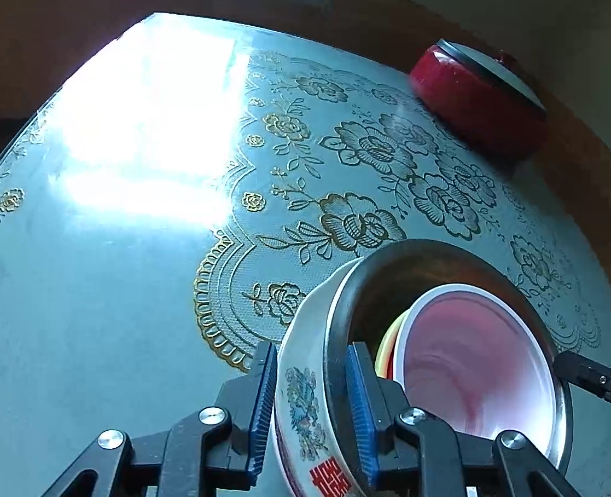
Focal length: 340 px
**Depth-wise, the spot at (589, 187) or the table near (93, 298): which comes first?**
The table near (93, 298), it seems.

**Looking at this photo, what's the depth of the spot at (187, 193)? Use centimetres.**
Close to 26 centimetres.

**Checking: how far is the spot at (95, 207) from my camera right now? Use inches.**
9 inches or so.

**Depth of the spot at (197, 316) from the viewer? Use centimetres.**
The spot at (197, 316) sits about 20 centimetres away.

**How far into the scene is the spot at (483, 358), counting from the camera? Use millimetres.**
It's about 178 millimetres away.

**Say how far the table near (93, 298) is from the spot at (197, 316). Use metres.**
I'd say 0.07 metres.

